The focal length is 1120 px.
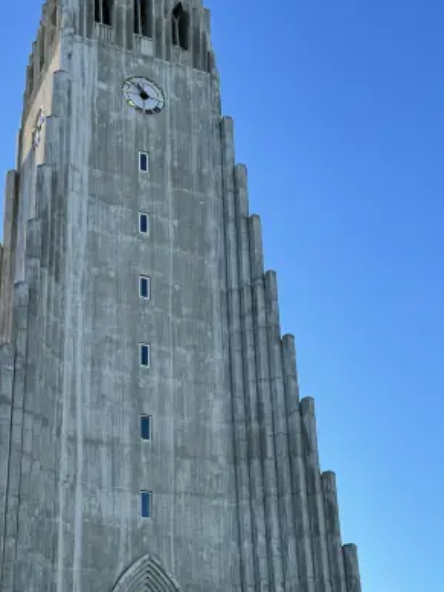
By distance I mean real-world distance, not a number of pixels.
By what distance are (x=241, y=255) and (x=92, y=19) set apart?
1107 centimetres

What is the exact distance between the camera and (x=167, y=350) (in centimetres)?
3729

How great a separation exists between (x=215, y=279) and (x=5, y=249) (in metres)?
8.80

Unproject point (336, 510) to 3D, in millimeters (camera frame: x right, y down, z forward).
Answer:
(3607, 6753, 35253)

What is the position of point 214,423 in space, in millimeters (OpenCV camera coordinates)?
(-245, 4166, 36544)

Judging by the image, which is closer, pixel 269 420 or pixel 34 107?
pixel 269 420

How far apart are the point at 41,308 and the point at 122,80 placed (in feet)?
36.2

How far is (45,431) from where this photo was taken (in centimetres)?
3352

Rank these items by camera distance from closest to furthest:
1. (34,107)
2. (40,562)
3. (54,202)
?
(40,562)
(54,202)
(34,107)

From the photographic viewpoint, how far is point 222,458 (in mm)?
35963

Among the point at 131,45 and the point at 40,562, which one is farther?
the point at 131,45

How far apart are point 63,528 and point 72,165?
43.3ft

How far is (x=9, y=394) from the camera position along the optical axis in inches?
1294

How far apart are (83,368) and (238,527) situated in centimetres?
705

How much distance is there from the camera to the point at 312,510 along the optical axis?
35.2 meters

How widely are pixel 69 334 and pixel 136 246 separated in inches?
176

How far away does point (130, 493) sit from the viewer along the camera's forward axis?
34.1 meters

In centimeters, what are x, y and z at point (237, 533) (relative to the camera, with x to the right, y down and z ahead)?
(49, 744, 3483)

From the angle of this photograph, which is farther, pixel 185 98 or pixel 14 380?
pixel 185 98

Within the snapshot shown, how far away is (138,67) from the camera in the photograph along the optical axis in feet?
140

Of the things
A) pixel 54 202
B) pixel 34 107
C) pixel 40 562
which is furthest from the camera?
pixel 34 107

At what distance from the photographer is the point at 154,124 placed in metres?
41.7

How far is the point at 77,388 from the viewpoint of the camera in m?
35.1
